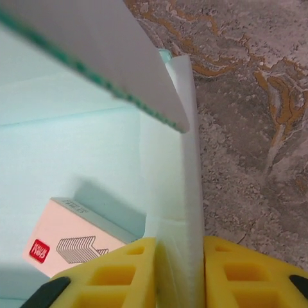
**My hand camera: how far up or down to the doubled-over strip at <176, 192> from my aim? Report lengths in centimeters. No need to be exact. Don't use digits.**
Three centimetres up.

**Before grasping the carton at <76, 247>, should you move the gripper right?**
No.

